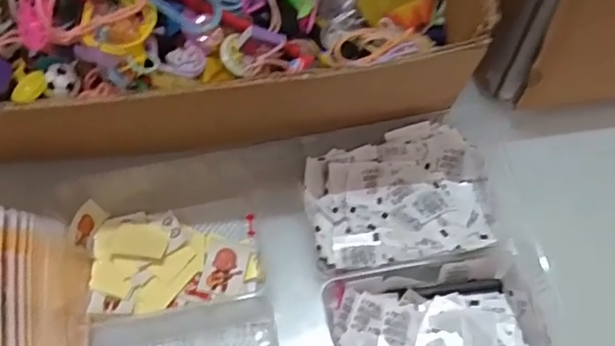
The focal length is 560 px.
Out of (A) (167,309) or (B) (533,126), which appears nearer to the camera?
(A) (167,309)

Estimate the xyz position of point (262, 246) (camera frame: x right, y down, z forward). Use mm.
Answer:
(-32, 53, 403)

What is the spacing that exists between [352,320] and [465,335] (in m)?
0.074

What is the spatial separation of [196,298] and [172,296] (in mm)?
17

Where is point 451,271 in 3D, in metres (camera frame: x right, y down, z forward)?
(0.097, 0.066, 0.377)

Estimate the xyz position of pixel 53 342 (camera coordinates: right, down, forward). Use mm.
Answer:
(-166, 111, 368)

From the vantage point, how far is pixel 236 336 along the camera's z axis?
0.389 meters

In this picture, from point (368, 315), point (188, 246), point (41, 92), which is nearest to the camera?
point (41, 92)

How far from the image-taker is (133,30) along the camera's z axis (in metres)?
0.317

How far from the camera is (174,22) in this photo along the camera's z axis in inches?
13.90

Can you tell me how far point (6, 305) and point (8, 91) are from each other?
134 millimetres

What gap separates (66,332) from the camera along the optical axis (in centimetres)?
37.6

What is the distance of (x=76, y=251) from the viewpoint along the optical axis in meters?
0.402

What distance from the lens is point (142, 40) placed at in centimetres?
31.8

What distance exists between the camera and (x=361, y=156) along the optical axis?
413 mm

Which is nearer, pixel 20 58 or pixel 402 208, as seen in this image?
pixel 20 58

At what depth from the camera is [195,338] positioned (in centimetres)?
38.7

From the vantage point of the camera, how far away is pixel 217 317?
0.388 metres

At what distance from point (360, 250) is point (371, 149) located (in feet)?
0.254

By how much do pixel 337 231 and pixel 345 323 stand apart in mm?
64

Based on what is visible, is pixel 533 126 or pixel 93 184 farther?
pixel 533 126

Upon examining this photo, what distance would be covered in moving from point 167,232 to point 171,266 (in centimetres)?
2.5

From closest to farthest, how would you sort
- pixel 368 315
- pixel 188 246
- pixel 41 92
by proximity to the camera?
pixel 41 92, pixel 368 315, pixel 188 246
